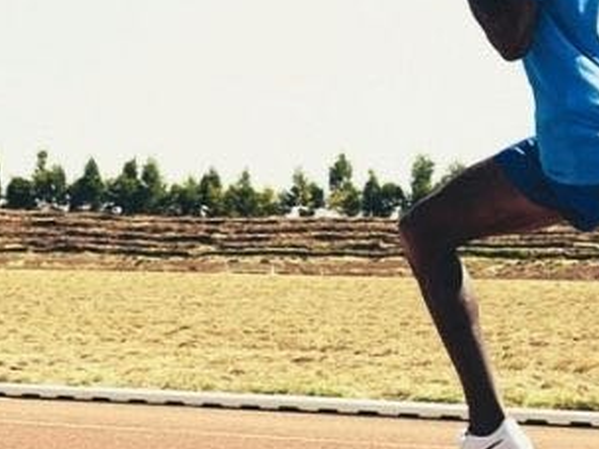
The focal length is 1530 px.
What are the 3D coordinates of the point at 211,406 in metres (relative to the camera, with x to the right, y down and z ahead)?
(-0.70, 1.46, 12.40)

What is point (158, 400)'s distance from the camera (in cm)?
1267

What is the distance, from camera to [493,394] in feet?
16.0

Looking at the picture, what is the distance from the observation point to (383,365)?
18843mm

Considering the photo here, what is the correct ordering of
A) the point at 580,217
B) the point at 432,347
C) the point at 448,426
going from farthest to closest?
the point at 432,347, the point at 448,426, the point at 580,217

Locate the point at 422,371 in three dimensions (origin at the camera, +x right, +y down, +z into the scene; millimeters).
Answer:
(1430, 1704, 17693)

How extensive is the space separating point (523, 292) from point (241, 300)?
1088cm

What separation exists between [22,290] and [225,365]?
27.3 metres

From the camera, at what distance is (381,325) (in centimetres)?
2811

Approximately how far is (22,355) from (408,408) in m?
9.32

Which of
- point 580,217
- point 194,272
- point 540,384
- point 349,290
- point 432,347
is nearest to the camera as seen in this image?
point 580,217

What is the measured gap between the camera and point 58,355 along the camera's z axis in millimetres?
20140

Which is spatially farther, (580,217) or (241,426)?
(241,426)

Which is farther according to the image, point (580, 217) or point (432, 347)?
point (432, 347)

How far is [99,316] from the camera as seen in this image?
3152 cm

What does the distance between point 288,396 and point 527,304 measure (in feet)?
88.3

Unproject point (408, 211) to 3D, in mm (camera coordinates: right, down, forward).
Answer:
(337, -39, 4692)

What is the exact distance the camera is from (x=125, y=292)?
147ft

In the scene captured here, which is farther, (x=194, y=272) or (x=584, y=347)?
(x=194, y=272)

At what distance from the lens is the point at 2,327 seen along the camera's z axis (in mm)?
26926

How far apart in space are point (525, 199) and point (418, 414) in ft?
23.1

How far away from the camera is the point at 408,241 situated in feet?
15.7

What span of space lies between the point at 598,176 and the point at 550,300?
1471 inches
